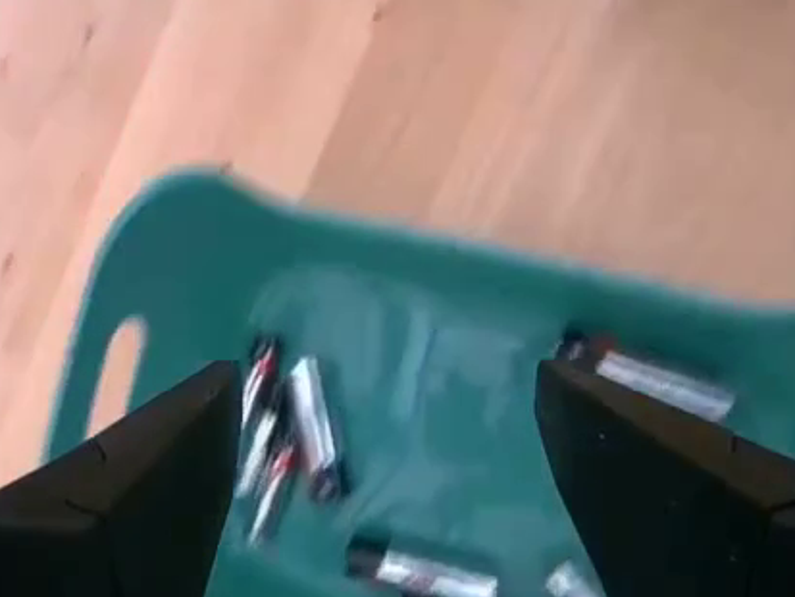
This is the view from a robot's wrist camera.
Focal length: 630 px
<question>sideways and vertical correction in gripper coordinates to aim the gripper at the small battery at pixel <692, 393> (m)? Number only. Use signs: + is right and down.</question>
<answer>[0.101, 0.042]</answer>
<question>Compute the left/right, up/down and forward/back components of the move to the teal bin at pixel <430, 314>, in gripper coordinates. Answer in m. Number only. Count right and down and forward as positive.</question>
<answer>[0.025, 0.031, 0.109]</answer>
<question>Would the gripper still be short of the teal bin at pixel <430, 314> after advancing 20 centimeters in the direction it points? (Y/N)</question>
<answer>N</answer>
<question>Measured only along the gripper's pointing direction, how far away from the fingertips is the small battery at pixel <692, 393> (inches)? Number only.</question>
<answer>2.8</answer>
